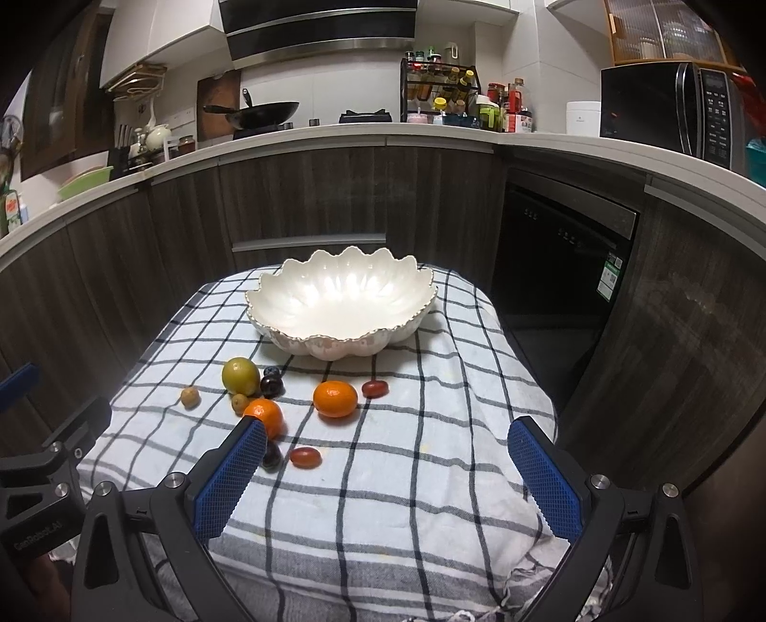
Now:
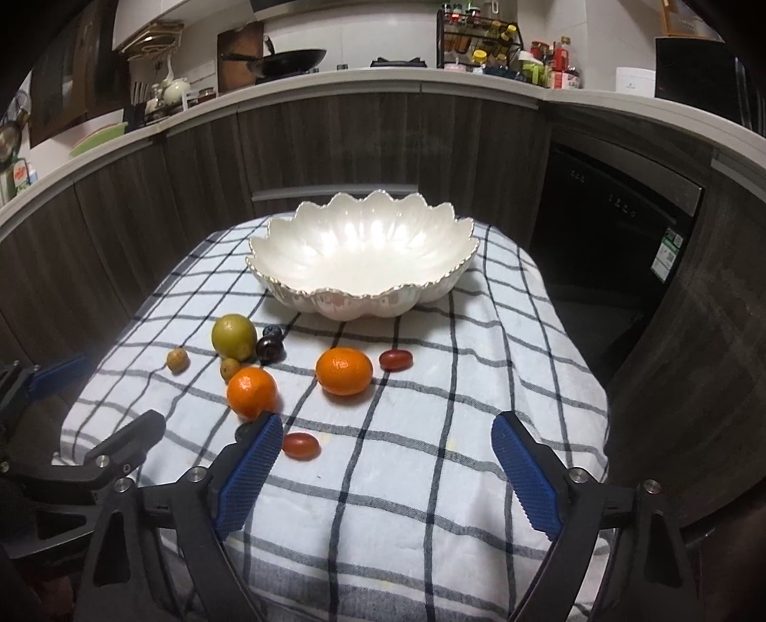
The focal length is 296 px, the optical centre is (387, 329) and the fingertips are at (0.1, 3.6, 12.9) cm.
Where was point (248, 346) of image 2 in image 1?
[253, 384]
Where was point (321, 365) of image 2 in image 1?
[317, 394]
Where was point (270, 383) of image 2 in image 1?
[278, 411]
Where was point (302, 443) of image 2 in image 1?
[307, 455]
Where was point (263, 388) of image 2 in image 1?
[273, 414]
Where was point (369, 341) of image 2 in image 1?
[352, 376]
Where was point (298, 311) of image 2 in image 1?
[292, 354]
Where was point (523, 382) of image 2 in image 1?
[479, 398]
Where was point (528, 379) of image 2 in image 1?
[483, 395]
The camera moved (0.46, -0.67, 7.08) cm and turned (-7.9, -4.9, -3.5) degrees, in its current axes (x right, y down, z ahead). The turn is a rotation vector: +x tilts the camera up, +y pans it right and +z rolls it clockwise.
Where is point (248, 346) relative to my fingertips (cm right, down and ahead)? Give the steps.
In image 1: (253, 384)
Lens distortion: small
Corrected for the turn = (253, 384) rotated by (7.9, 4.9, 3.5) degrees = (282, 334)
Disparity in x = 282 - 248 = 34 px
Pixels from centre = 282 - 387 = -105 px
Depth = (focal length * move right - pixels from centre * move ahead) / disparity = (296 * 0.46 - (-105) * 7.08) / 34 = (136.16 - (-743.4)) / 34 = 879.56 / 34 = 25.9 cm
Right of the camera: about -13.3 cm
Down from the camera: about 1.6 cm
From the fingertips = (right, down, depth) - fingertips = (-13.3, 1.6, 25.9) - (0.1, 3.6, 12.9) = (-13.4, -2.0, 13.0) cm
Is that point where the fingertips would close? no
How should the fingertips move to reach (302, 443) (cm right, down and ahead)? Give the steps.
In image 1: (307, 455)
Lens distortion: too large to triangulate
Depth: about 19.8 cm
Right of the camera: about -6.2 cm
Down from the camera: about 8.3 cm
From the fingertips = (right, down, depth) - fingertips = (-6.2, 8.3, 19.8) - (0.1, 3.6, 12.9) = (-6.3, 4.7, 6.9) cm
Is that point where the fingertips would close? no
